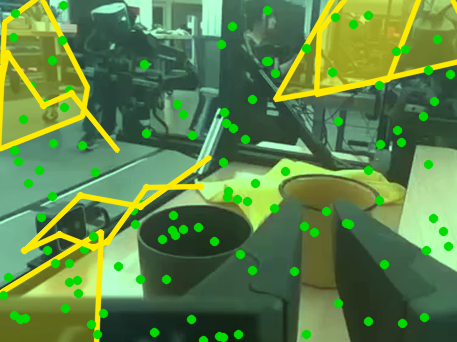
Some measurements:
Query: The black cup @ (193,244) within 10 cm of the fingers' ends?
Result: no
